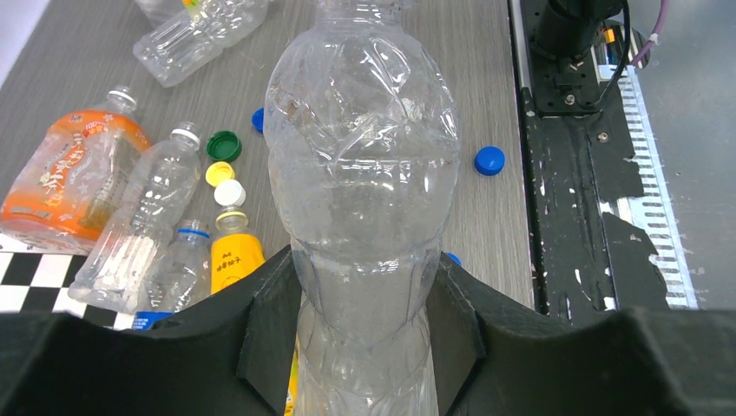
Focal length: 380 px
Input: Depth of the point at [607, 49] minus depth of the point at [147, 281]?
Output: By about 4.3 inches.
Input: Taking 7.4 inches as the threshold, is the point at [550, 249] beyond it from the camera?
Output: yes
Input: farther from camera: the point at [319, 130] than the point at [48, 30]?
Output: no
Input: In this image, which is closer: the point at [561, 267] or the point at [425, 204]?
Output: The point at [425, 204] is nearer the lens.
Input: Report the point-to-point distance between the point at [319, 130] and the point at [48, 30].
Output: I'd say 28.2 inches.
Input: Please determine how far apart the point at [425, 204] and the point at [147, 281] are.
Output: Roughly 13.0 inches in a straight line.
